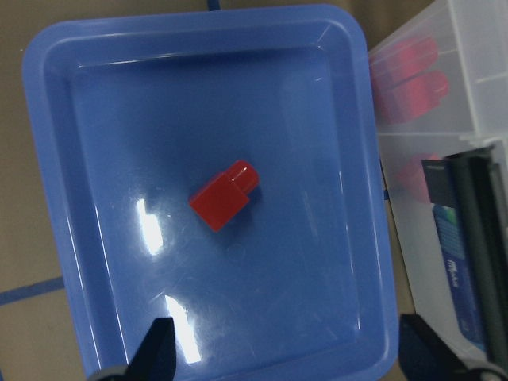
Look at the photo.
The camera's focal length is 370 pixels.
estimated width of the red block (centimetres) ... 3
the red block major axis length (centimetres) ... 6
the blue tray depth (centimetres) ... 26
